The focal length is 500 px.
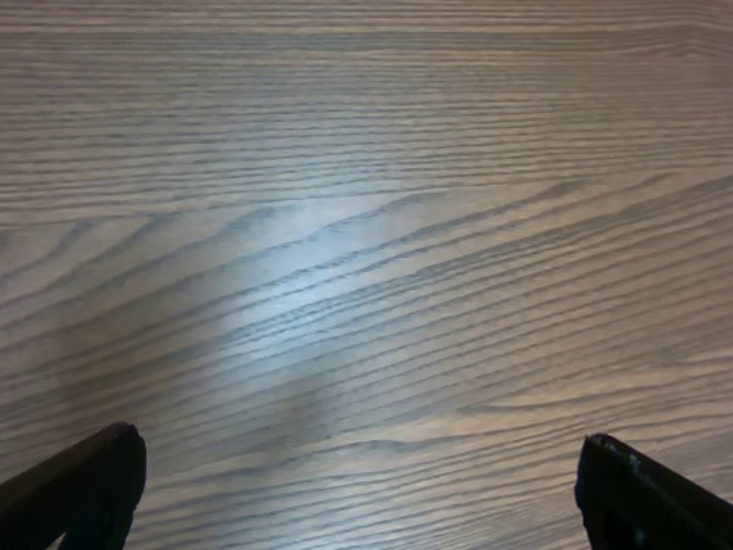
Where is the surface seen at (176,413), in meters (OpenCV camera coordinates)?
(-0.089, 0.064, 0.230)

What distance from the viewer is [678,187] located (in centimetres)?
32.6

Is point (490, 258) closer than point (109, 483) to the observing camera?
No

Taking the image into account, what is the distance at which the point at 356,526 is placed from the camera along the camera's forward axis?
24.9 centimetres

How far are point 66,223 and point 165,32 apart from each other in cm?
10.5

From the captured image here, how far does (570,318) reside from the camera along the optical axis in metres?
0.294

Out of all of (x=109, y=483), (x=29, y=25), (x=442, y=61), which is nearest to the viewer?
(x=109, y=483)

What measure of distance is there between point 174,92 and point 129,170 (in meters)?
0.045

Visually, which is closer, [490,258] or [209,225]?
[209,225]

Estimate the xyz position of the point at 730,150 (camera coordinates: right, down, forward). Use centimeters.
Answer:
(25.3, -8.6, 34.2)

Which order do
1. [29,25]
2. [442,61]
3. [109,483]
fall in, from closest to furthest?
[109,483] → [29,25] → [442,61]

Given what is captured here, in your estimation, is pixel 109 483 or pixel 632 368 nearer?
pixel 109 483

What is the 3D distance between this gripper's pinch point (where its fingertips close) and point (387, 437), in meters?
0.170

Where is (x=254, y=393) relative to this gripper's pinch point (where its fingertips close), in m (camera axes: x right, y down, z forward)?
(-0.053, 0.024, 0.145)

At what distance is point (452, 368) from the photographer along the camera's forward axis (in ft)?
0.887

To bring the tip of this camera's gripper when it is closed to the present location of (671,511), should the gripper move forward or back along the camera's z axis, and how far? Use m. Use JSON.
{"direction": "back", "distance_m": 0.027}

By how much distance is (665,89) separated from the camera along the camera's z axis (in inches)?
12.99

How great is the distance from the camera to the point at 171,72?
9.56 inches

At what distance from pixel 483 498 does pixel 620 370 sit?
116 mm

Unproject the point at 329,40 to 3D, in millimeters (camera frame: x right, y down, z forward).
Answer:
(-20, -126, 267)

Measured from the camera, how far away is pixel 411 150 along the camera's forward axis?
0.275m

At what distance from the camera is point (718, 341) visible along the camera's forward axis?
1.064 ft

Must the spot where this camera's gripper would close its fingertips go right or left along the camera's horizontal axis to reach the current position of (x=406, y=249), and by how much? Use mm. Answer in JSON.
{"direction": "right", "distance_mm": 23}

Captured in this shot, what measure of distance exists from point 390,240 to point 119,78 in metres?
0.154

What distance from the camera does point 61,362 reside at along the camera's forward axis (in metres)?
0.219

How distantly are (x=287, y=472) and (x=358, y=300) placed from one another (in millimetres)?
92

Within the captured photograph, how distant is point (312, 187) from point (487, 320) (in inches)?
4.78
